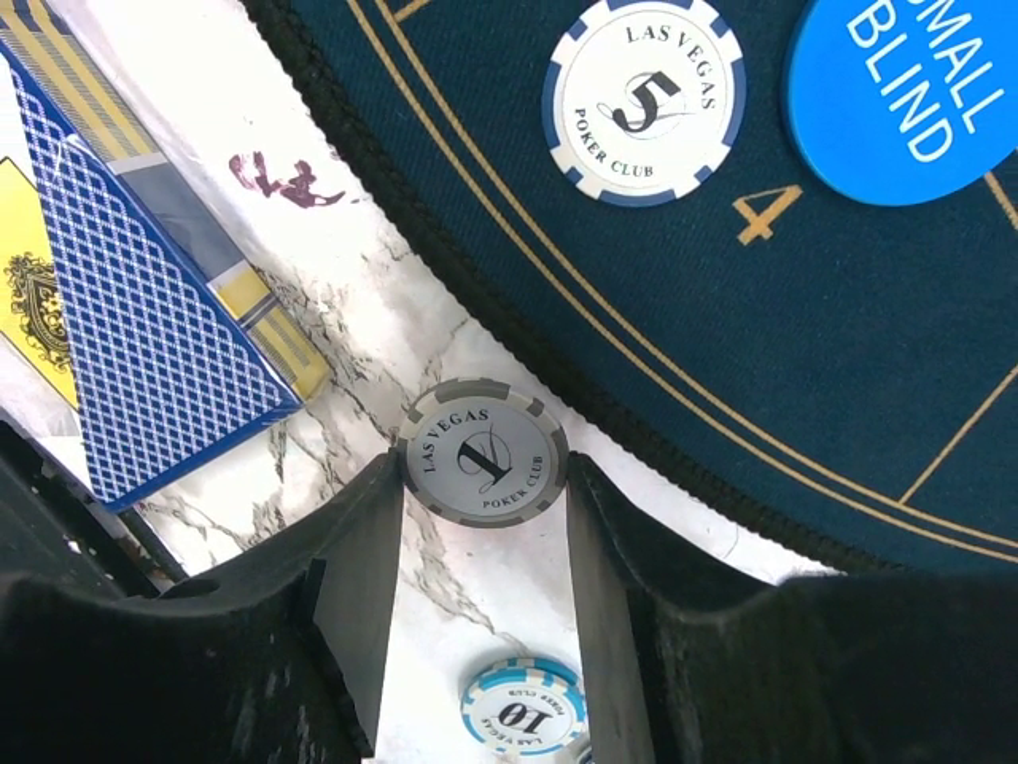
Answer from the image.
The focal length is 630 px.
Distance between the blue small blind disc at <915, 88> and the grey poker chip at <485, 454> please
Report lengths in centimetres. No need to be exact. 11 centimetres
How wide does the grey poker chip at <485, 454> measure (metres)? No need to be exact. 0.04 metres
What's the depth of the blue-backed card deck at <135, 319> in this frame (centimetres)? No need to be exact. 13 centimetres
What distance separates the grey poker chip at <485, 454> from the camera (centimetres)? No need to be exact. 14 centimetres
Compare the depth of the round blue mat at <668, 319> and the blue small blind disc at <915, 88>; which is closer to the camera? the blue small blind disc
